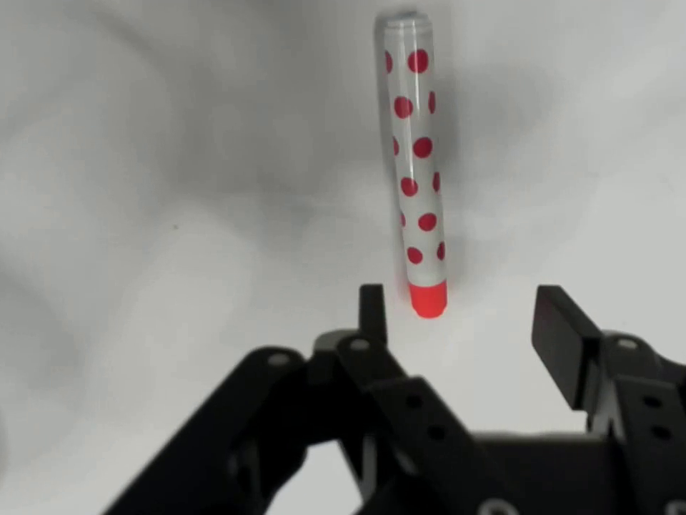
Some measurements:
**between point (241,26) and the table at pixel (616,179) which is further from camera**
the table at pixel (616,179)

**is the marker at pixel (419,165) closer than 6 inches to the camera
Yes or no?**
no

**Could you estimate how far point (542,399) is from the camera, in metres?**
0.295 metres

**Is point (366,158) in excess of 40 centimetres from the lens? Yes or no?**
no

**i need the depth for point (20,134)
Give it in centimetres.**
19.6 centimetres

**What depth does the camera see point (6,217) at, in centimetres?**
21.1 centimetres

